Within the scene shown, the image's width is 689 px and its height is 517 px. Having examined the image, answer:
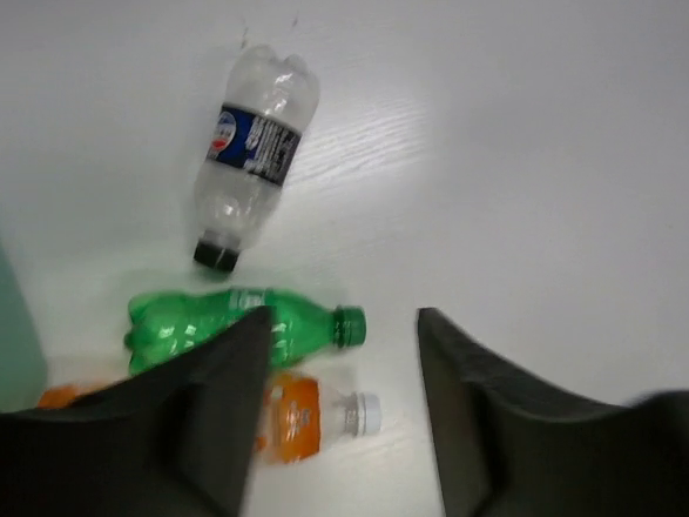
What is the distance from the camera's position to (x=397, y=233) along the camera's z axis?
374 mm

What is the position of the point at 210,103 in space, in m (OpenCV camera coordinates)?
(-0.100, -0.116, 0.349)

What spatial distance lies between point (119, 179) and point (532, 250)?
0.34 meters

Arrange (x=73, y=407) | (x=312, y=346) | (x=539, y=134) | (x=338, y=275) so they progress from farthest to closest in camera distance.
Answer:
1. (x=539, y=134)
2. (x=338, y=275)
3. (x=312, y=346)
4. (x=73, y=407)

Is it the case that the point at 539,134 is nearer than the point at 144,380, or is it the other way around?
the point at 144,380

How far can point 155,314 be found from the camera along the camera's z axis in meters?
0.29

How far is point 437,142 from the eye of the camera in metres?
0.38

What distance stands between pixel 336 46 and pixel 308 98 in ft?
0.24

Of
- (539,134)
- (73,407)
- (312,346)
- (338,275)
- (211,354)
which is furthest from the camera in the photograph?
(539,134)

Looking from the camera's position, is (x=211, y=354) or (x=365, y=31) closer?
(x=211, y=354)

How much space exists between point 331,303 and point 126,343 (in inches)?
5.77

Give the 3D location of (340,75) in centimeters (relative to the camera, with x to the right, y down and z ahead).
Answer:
(-0.3, -14.6, 36.9)

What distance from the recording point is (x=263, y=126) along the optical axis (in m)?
0.30

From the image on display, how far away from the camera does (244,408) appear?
12.0 centimetres

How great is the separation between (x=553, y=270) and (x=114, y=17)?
40.3 centimetres

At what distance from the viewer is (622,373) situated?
0.41m

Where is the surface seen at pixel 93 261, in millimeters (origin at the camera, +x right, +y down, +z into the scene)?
(-178, 2, 329)

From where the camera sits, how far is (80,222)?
0.33m

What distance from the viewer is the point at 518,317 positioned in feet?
1.28

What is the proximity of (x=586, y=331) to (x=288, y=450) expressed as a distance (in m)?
0.28

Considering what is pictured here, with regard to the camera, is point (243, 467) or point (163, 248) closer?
point (243, 467)

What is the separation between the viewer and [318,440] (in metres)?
0.30

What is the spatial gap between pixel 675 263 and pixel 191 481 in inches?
19.23
